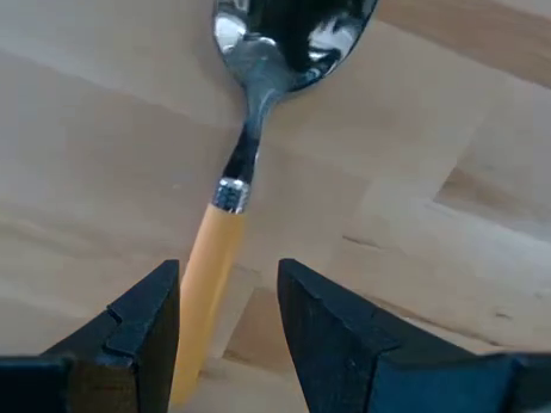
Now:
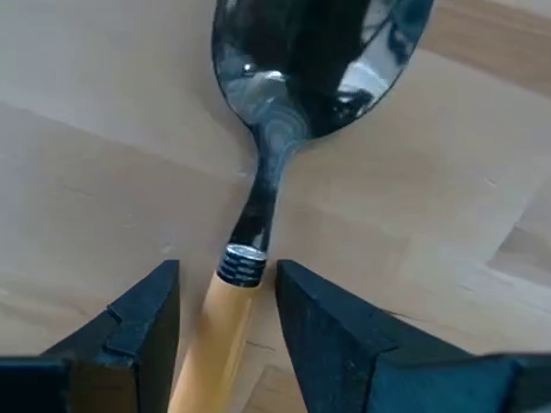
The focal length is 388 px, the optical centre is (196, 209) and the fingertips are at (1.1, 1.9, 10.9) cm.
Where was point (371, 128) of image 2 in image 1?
[338, 84]
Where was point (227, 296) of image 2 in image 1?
[218, 222]
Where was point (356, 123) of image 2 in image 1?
[325, 79]
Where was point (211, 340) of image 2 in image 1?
[203, 263]
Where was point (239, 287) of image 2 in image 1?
[228, 212]
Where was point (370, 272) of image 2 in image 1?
[337, 206]
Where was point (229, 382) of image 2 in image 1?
[218, 305]
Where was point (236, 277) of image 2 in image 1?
[227, 204]
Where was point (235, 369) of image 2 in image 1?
[224, 290]
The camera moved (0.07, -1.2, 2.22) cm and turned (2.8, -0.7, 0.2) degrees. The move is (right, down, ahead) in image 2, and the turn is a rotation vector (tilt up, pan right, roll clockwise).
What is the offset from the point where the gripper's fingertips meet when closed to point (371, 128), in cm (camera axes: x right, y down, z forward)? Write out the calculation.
In image 1: (338, 84)
Lens distortion: small
Without the rotation = (338, 84) rotated by (-2.8, 0.7, -0.2) degrees = (341, 104)
Shift in x = 341 - 371 = -30 px
Pixels from centre = 341 - 196 = 145 px
Depth = (focal length * move right - pixels from centre * move ahead) / shift = (388 * 0.07 - 145 * 2.22) / (-30) = (27.16 - 321.9) / (-30) = -294.74 / (-30) = 9.8 cm
Right of the camera = (x - centre x) * depth / focal length = (371 - 196) * 9.8 / 388 = 4.4 cm
Down from the camera = (y - centre y) * depth / focal length = (128 - 209) * 9.8 / 388 = -2.0 cm
From the fingertips = (right, down, depth) - fingertips = (4.4, -2.0, 9.8) - (1.1, 1.9, 10.9) = (3.3, -3.9, -1.1) cm
Would the fingertips close on that exact spot? no
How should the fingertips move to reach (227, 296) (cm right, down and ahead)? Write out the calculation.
In image 1: (218, 222)
Lens distortion: small
Without the rotation = (218, 222) rotated by (-2.8, 0.7, -0.2) degrees = (223, 241)
Shift in y = 241 - 296 = -55 px
Pixels from centre = 241 - 209 = 32 px
Depth = (focal length * move down - pixels from centre * move ahead) / shift = (388 * (-1.2) - 32 * 2.22) / (-55) = (-465.6 - 71.04) / (-55) = -536.64 / (-55) = 9.8 cm
Right of the camera = (x - centre x) * depth / focal length = (227 - 196) * 9.8 / 388 = 0.8 cm
Down from the camera = (y - centre y) * depth / focal length = (296 - 209) * 9.8 / 388 = 2.2 cm
From the fingertips = (right, down, depth) - fingertips = (0.8, 2.2, 9.8) - (1.1, 1.9, 10.9) = (-0.3, 0.3, -1.1) cm
Would the fingertips close on that exact spot? yes
